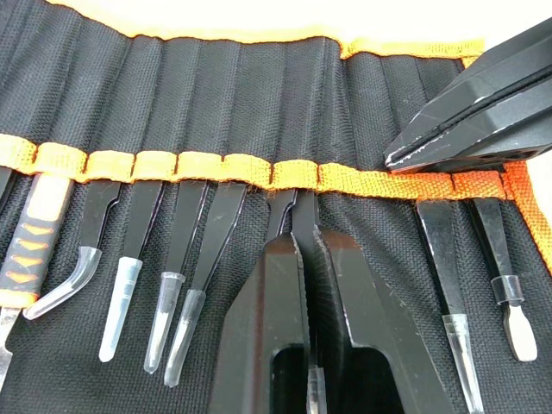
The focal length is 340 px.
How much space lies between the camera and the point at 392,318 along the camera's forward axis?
0.06 m

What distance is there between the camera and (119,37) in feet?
0.44

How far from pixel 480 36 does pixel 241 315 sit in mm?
152

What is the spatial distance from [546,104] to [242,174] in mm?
87

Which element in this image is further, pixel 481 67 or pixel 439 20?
pixel 439 20

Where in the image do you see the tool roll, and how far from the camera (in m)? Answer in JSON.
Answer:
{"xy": [215, 78], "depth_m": 0.131}

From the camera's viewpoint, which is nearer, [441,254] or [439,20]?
[441,254]

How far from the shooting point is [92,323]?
0.09 metres

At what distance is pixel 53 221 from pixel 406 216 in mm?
111

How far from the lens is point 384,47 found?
0.14 m

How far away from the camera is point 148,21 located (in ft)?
0.45

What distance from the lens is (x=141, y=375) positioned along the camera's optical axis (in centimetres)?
8.9

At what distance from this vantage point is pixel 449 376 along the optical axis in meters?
0.10

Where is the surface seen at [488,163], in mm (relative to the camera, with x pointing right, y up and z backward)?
(70, 14, -110)

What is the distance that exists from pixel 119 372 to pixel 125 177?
0.06m

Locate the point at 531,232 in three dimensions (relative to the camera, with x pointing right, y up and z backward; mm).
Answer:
(85, -9, -110)

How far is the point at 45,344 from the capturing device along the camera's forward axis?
0.09 meters
